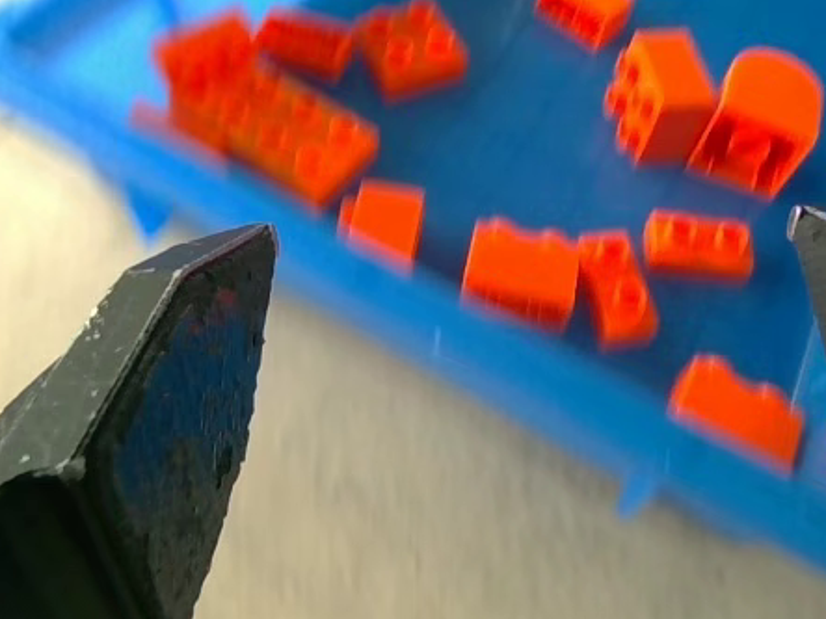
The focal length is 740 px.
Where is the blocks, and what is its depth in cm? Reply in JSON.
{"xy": [674, 95], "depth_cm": 21.8}
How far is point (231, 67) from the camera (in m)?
0.218
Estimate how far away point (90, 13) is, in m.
0.187
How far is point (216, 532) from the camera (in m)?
0.080
